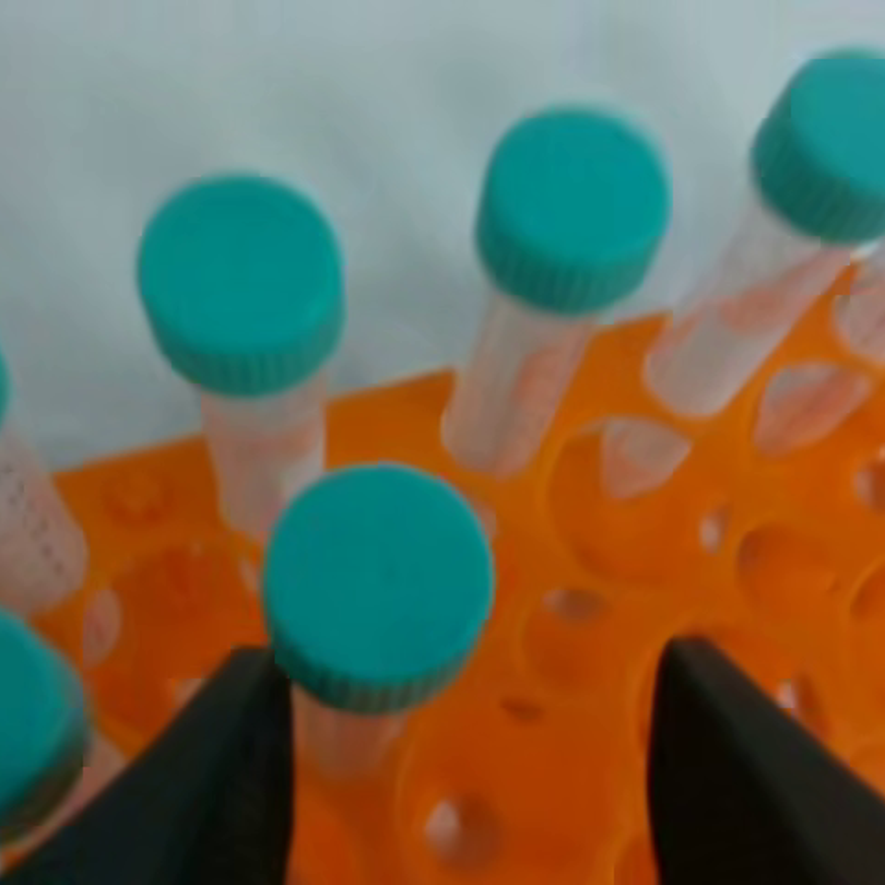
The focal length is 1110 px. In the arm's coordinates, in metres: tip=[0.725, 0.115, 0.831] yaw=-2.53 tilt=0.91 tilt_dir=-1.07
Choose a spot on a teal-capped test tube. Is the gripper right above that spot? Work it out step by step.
Teal-capped test tube: at (375, 579)
Where the gripper would land: (398, 854)
Error right in the picture: about -0.014 m
Error up in the picture: about 0.000 m
Picture right, in the arm's axes = (cos(yaw), sin(yaw)) = (cos(-2.53), sin(-2.53)) = (-0.819, -0.574)
Picture up, in the arm's axes = (-sin(yaw), cos(yaw)) = (0.574, -0.819)
Move = error right * picture right + error up * picture up = -0.014 * (-0.819, -0.574) + 0.000 * (0.574, -0.819) = (0.011, 0.008) m
Target = tip + move = (0.725, 0.115) + (0.011, 0.008) = (0.736, 0.123) m
Distance to move = sqrt(0.011^2 + 0.008^2) = 0.014 m
Lined up (within 0.02 m)? 0.014 < 0.02, so yes
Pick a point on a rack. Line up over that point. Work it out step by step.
Rack: at (769, 555)
Where the gripper would land: (398, 854)
Error right in the picture: about 0.055 m
Error up in the picture: about 0.038 m
Picture right, in the arm's axes = (cos(yaw), sin(yaw)) = (cos(-2.53), sin(-2.53)) = (-0.819, -0.574)
Picture up, in the arm's axes = (-sin(yaw), cos(yaw)) = (0.574, -0.819)
Move = error right * picture right + error up * picture up = 0.055 * (-0.819, -0.574) + 0.038 * (0.574, -0.819) = (-0.023, -0.063) m
Target = tip + move = (0.725, 0.115) + (-0.023, -0.063) = (0.702, 0.052) m
Distance to move = sqrt((-0.023)^2 + (-0.063)^2) = 0.067 m
Lined up before moving (within 0.02 m)? 0.067 >= 0.02, so no
